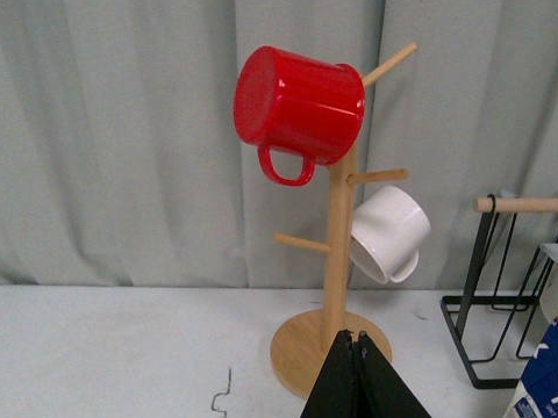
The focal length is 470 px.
Is it the case that the spot at (x=301, y=132) is closer to the camera than the spot at (x=437, y=105)? yes
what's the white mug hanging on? a peg of the wooden stand
What's the range from the camera to the spot at (x=469, y=86), in inches? Round it. 16 in
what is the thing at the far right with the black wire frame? a black wire rack with a wooden bar
Now determine: the wooden mug tree at pixel (x=336, y=253) or the spot at (x=273, y=206), which is farther from the camera? the spot at (x=273, y=206)
I'd like the distance from the camera to the spot at (x=446, y=52). (Unit: inches) Round it. 15 in
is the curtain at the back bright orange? No, the curtain is light grey.
